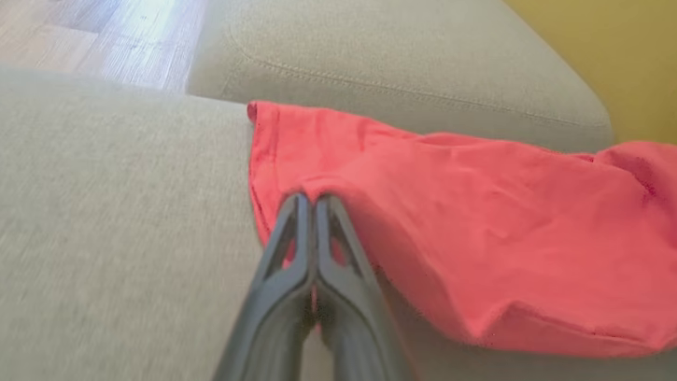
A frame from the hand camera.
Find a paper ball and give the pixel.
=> I don't see any paper ball in this image.
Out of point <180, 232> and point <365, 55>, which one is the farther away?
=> Point <365, 55>.
